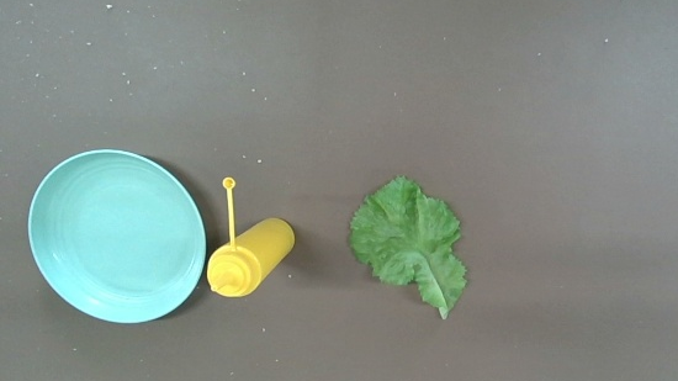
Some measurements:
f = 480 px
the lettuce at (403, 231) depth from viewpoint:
54.2cm.
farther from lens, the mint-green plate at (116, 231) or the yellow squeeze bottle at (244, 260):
The mint-green plate.
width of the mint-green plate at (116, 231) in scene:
19.8cm.
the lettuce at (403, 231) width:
14.5cm.
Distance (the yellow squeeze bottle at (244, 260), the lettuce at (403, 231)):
19.3cm.
